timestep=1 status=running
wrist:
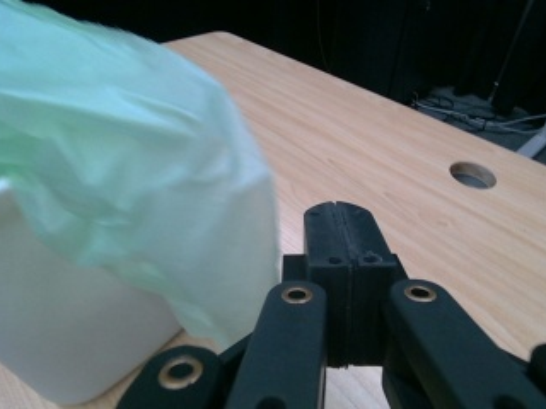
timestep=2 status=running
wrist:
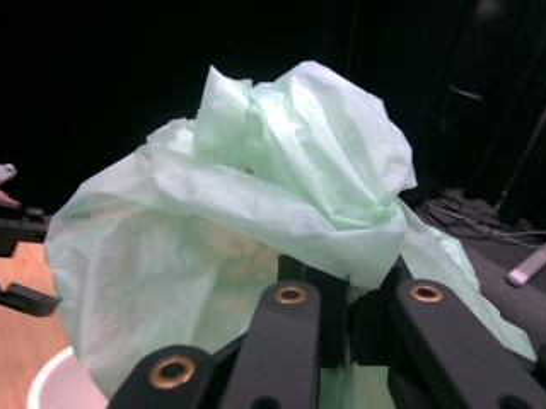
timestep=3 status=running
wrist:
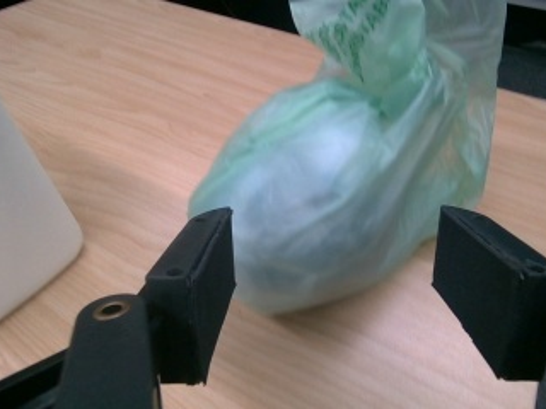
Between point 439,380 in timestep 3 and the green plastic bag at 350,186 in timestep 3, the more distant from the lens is point 439,380 in timestep 3.
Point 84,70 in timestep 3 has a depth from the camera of 47.6 cm.
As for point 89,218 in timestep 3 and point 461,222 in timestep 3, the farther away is point 89,218 in timestep 3.
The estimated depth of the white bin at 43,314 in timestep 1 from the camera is 16.2 cm.
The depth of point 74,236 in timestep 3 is 28.1 cm.
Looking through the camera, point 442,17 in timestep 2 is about 132.4 cm away.
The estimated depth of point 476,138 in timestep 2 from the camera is 188.6 cm.
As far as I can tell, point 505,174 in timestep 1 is 38.7 cm from the camera.
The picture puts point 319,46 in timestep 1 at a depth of 158.3 cm.
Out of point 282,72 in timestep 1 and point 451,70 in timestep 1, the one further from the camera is point 451,70 in timestep 1.
